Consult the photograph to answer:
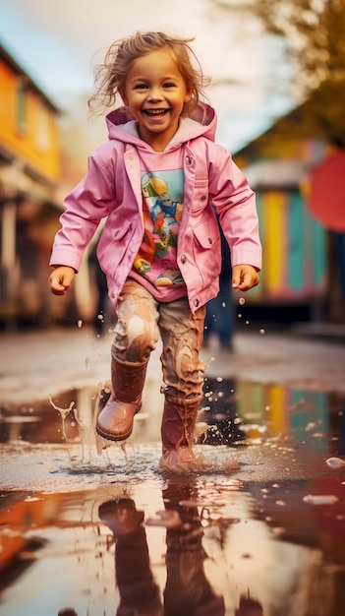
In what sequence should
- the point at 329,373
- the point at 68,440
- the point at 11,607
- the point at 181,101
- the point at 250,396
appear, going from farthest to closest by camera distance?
the point at 329,373 → the point at 250,396 → the point at 68,440 → the point at 181,101 → the point at 11,607

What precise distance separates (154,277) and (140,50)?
89 centimetres

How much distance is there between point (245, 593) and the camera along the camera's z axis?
2.32m

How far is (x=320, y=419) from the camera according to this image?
6.07m

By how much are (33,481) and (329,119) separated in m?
16.8

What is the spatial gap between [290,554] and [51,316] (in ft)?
70.3

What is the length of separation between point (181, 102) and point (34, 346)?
1092 cm

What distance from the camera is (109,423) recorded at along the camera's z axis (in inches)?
163

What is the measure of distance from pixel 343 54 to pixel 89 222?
16468mm

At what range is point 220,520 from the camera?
310 cm

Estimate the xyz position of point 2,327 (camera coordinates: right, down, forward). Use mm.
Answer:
(-3610, 407, 21750)

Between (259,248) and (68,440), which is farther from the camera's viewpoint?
(68,440)

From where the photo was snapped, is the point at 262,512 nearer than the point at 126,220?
Yes

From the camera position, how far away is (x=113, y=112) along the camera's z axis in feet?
14.0

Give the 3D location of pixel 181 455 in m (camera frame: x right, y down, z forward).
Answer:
(0.04, 0.60, 4.21)

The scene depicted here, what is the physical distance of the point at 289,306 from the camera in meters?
28.3

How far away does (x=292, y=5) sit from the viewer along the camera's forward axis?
802 inches

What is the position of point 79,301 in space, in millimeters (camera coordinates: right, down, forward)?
(-2307, -158, 25312)

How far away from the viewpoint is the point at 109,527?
9.98 feet

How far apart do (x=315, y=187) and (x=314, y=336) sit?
13.0 ft

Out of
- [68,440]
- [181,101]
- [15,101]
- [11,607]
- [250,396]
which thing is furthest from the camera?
[15,101]

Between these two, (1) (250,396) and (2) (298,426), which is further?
(1) (250,396)

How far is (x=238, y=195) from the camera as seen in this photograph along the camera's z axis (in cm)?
416
